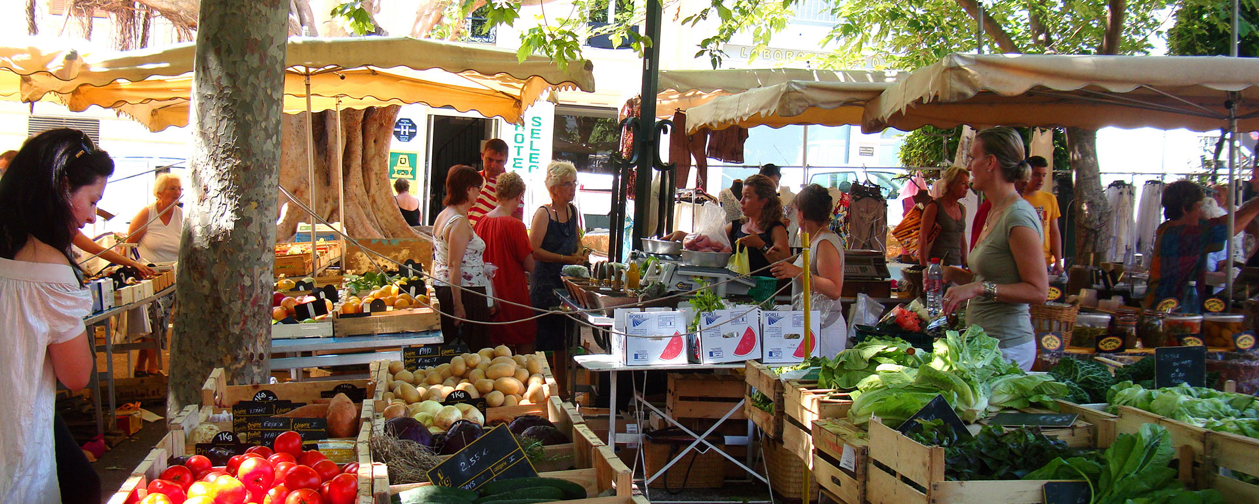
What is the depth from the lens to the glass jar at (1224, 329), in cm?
516.0
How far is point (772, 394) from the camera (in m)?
3.63
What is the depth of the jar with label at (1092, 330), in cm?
549.6
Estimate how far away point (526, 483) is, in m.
2.43
